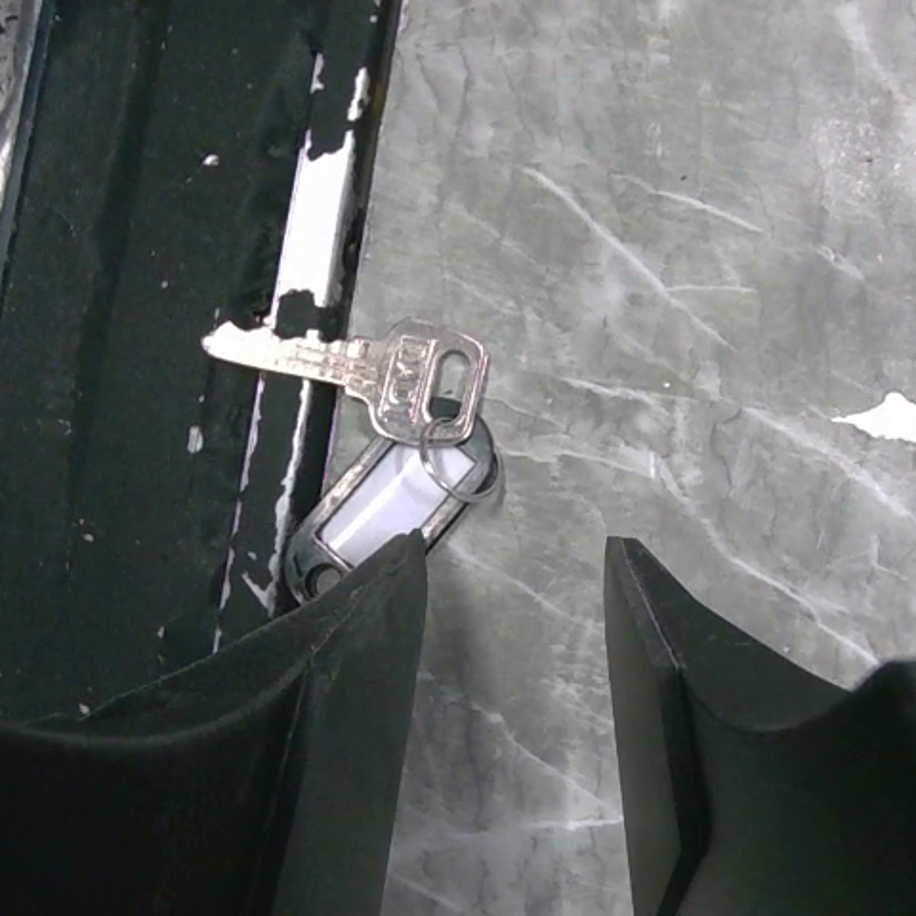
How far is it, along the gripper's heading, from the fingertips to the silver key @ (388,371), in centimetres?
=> 3.4 cm.
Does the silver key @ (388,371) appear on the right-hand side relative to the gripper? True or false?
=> False.
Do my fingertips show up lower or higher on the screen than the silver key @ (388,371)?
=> Lower.
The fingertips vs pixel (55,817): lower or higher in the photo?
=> Higher.
